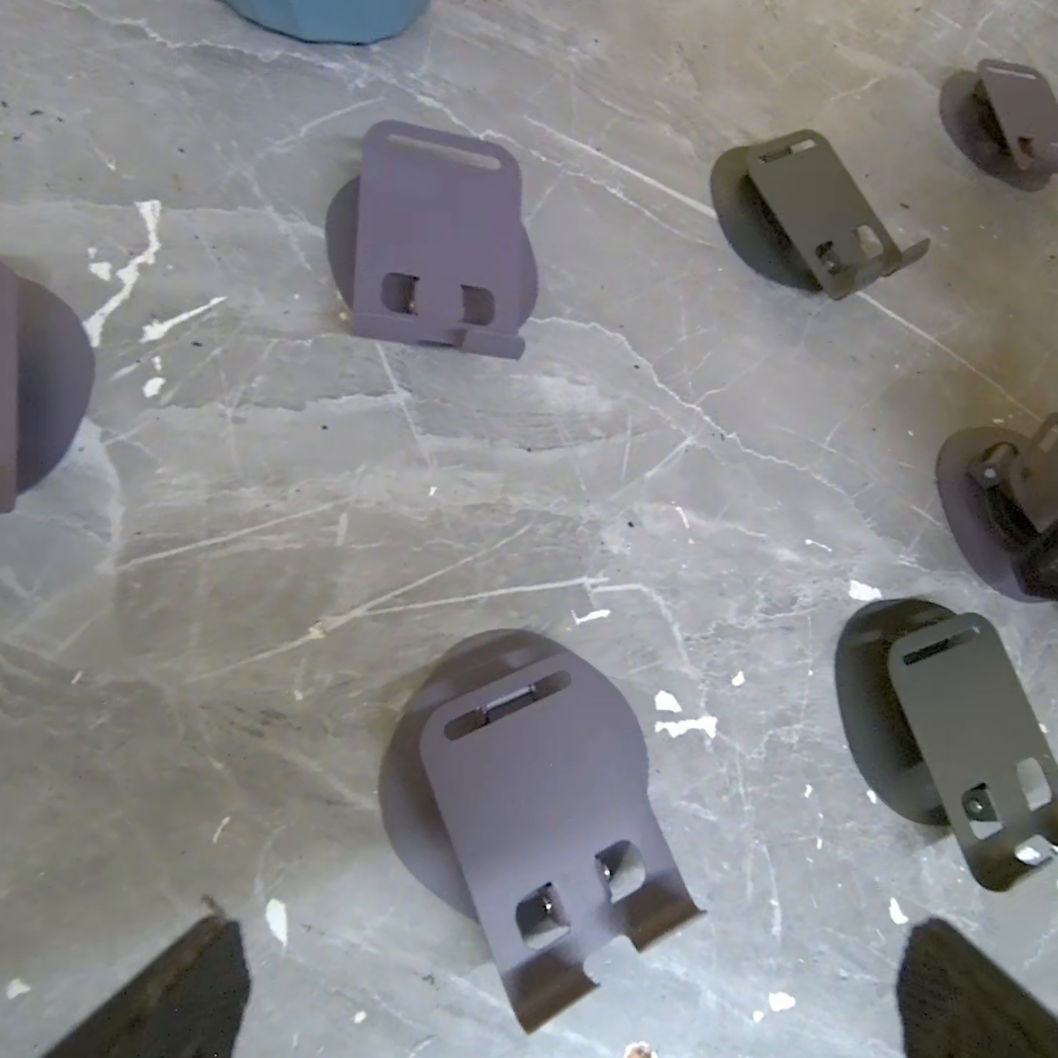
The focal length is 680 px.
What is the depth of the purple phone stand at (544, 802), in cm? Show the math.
Real span ≈ 8.2 cm
Opposite edges: (427, 887), (642, 733)
Span in pixels = sqrt((642 - 427)^2 + (887 - 733)^2) = 264 px
Distance from the camera = focal length * real span / span in pixels = 680 * 8.2 / 264 = 21.1 cm
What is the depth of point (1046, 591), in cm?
27.9
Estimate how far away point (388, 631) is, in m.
0.220
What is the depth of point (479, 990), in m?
0.195
